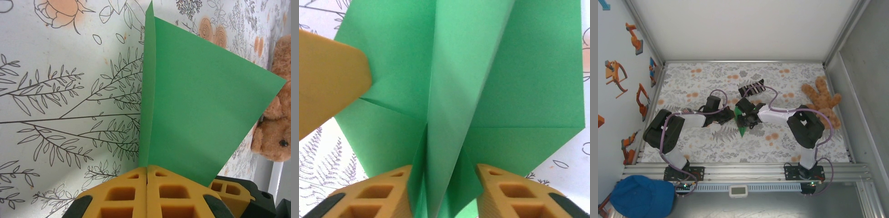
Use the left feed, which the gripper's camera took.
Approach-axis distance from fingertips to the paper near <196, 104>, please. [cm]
2.6cm

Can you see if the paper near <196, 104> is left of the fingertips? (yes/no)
no

